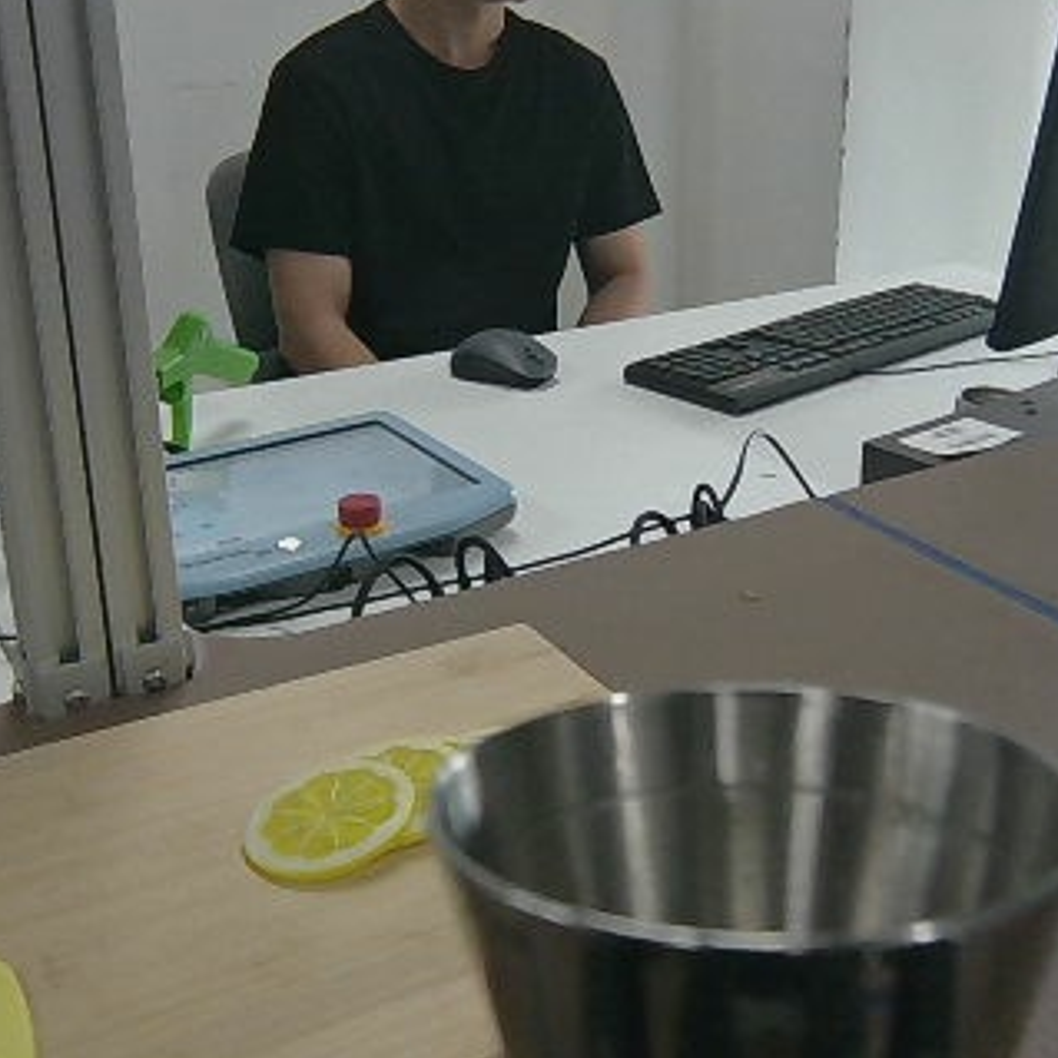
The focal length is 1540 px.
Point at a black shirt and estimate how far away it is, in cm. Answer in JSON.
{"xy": [459, 184], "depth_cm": 180.4}
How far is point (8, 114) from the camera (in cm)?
54.9
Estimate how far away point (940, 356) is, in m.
1.482
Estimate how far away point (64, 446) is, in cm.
59.3
